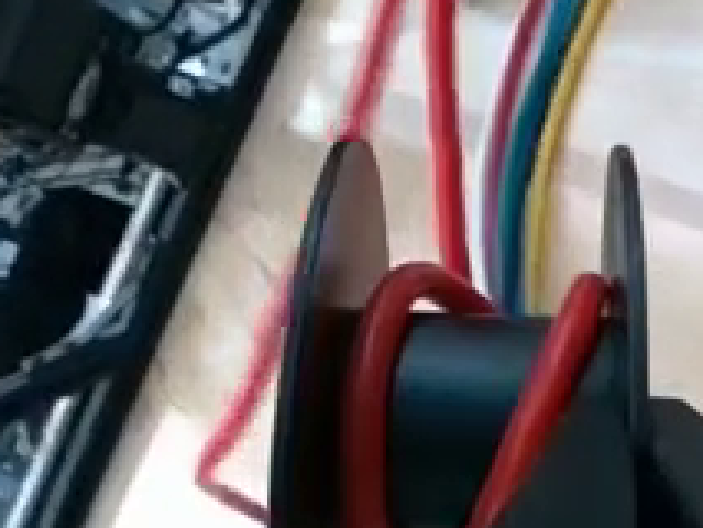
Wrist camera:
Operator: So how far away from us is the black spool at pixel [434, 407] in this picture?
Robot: 0.118 meters
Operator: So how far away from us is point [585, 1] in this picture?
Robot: 0.364 meters
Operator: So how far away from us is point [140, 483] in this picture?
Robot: 0.628 meters
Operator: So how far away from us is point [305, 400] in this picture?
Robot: 0.116 meters
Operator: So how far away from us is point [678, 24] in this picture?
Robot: 0.317 meters
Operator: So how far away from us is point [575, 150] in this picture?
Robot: 0.344 meters
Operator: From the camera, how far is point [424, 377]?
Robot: 0.120 meters
